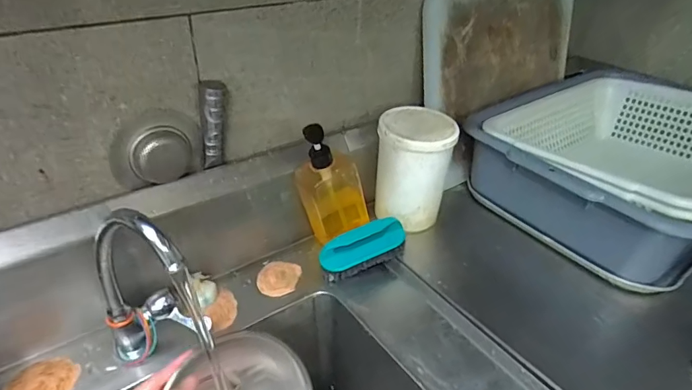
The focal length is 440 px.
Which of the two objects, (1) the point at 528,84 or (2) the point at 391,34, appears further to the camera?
(1) the point at 528,84

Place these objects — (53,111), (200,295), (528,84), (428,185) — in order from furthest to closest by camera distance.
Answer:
1. (528,84)
2. (428,185)
3. (200,295)
4. (53,111)

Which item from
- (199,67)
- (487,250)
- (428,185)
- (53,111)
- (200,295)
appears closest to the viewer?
(53,111)

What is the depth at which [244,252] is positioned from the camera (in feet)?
2.10

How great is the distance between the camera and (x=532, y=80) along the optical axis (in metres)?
0.86

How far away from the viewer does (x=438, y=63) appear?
697mm

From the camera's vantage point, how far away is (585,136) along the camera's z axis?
955mm

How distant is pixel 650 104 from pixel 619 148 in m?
0.10

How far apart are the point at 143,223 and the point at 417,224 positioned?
452 millimetres

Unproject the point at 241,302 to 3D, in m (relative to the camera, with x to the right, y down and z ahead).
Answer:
(-0.145, 0.149, 0.604)

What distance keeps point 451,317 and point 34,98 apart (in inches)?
21.13

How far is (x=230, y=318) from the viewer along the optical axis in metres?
0.57

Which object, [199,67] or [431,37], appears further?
[431,37]

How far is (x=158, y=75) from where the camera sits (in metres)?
0.48

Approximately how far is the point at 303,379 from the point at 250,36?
1.341ft

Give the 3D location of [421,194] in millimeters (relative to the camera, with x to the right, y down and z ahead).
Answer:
(115, -1, 659)

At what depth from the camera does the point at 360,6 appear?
0.60 meters

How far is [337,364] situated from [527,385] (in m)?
0.29

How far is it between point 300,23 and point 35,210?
1.241 feet

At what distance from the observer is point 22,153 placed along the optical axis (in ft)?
1.45

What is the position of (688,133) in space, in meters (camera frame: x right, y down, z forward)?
(0.664, -0.120, 0.844)

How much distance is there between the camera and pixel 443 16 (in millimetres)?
671
